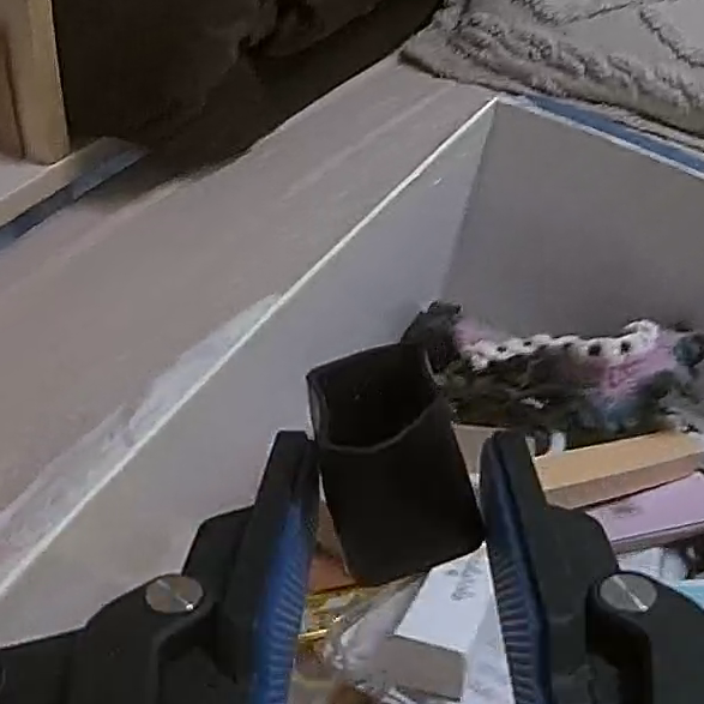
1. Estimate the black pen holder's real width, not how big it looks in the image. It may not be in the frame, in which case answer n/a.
2.1 centimetres
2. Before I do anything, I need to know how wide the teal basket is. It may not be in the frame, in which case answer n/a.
n/a
